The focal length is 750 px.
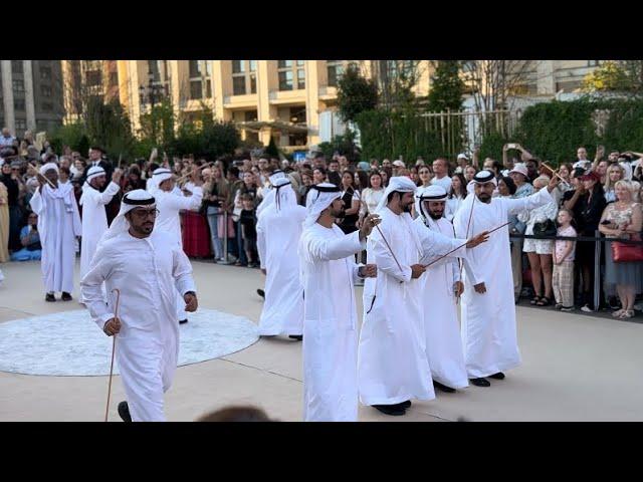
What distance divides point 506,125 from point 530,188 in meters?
9.89

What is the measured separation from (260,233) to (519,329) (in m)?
3.56

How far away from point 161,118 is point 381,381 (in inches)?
1019

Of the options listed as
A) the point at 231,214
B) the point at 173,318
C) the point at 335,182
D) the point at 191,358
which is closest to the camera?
the point at 173,318

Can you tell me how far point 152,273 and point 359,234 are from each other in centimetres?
148

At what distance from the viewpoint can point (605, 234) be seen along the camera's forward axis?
9.48 metres

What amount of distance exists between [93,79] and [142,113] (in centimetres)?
253

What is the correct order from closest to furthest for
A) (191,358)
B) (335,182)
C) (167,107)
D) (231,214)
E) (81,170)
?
(191,358)
(335,182)
(231,214)
(81,170)
(167,107)

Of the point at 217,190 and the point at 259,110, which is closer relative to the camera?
the point at 217,190

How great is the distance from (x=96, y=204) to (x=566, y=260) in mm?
6495

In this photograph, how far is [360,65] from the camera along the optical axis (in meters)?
31.1

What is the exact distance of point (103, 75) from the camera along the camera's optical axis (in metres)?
35.6

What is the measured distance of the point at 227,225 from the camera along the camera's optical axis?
1487 cm

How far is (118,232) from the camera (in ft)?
17.4

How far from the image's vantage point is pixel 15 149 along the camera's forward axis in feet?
67.8

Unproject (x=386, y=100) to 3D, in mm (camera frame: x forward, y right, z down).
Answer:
(26406, 2294, -4962)

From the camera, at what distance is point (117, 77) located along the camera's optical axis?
51.6m

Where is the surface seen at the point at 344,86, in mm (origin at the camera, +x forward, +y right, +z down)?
(27922, 846, -5773)

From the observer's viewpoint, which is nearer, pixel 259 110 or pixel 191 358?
pixel 191 358

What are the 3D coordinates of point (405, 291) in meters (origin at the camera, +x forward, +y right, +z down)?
(6.18, 0.70, 0.42)

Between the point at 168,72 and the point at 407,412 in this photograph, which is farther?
the point at 168,72

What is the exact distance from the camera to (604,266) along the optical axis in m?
9.74

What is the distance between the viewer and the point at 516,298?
35.3 feet
